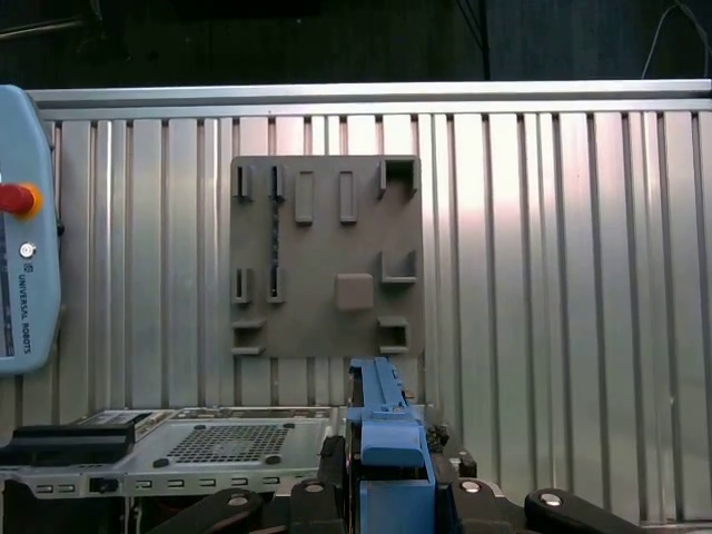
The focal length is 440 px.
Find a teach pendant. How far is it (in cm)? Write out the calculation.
Pixel: (22, 223)
Edges: (30, 100), (30, 371)
Span in the image = 371 - 100 = 271 px
True span ≈ 27.6 cm
Depth = focal length * true span / span in the image = 440 * 27.6 / 271 = 44.8 cm
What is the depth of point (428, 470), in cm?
12.6
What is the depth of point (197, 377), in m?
0.472
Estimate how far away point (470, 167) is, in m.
0.486
